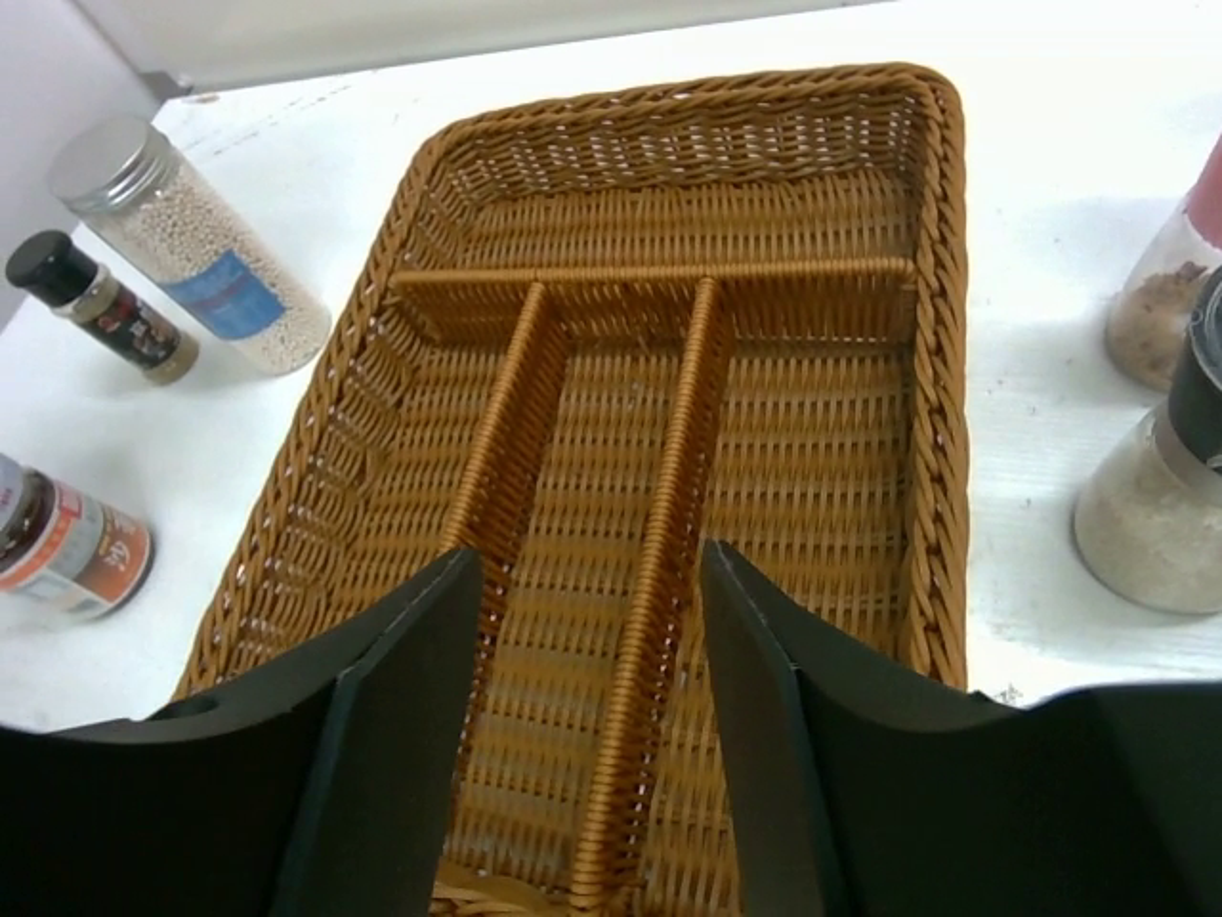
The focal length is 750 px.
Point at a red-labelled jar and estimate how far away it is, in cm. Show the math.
Pixel: (73, 554)
Edges: (32, 601), (83, 492)
Size in pixels = sqrt((83 - 32)**2 + (601 - 492)**2) = 120 px
True size ~ 6.0 cm
Depth = focal length * true size / size in pixels = 750 * 6.0 / 120 = 37.5 cm
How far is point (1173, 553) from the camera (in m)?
0.241
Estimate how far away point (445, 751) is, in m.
0.111
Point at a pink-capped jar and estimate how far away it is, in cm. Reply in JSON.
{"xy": [1148, 323], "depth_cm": 29.6}
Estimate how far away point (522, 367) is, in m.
0.343
